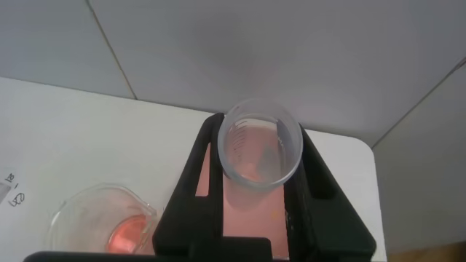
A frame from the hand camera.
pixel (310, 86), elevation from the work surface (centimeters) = 9
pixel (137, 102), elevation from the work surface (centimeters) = 0
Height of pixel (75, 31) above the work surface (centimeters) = 12
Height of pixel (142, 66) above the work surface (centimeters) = 8
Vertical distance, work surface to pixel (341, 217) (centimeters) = 24
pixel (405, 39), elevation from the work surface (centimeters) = 17
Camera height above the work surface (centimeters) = 31
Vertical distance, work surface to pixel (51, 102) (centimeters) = 0
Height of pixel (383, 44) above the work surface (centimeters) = 16
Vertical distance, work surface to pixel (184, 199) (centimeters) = 23
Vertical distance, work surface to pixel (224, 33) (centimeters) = 15
